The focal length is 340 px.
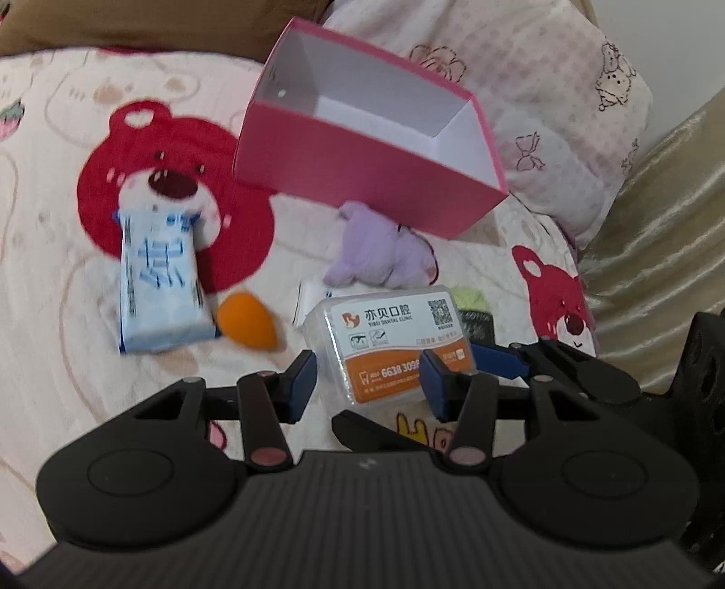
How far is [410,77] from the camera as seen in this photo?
1.350ft

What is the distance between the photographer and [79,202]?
0.231m

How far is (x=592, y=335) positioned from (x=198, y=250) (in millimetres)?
586

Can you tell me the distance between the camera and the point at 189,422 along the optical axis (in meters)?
0.070

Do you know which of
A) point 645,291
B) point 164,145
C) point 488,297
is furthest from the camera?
point 645,291

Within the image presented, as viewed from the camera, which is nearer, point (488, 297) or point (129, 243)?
point (129, 243)

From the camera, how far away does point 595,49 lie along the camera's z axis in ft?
1.238

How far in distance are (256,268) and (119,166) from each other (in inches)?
7.48

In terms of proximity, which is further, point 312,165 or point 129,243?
point 312,165

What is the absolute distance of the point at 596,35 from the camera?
1.200 feet

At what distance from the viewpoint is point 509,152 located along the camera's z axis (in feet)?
1.650

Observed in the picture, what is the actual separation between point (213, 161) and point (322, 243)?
151mm

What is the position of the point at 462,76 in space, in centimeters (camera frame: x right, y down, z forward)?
(15.3, -32.0, 45.0)

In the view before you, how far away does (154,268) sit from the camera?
0.753 ft

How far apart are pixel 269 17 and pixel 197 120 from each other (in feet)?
0.644

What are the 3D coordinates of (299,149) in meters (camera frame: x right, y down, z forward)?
(-0.060, -0.118, 0.289)

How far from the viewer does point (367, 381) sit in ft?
0.470
